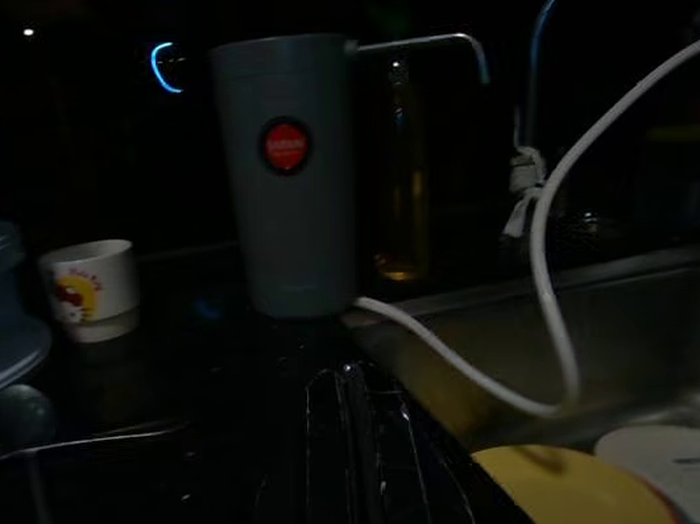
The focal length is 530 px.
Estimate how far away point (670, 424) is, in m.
0.622
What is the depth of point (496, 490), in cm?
23.6
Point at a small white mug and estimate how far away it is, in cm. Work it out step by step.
Location: (90, 277)
Edge pixels: (51, 299), (136, 284)
Apparent size = √((136 − 51)² + (299 − 284)²) = 86 px
Actual size ≈ 7.4 cm
Distance from the camera = focal length × actual size / apparent size = 530 × 7.4 / 86 = 45.6 cm
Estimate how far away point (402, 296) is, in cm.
55.8
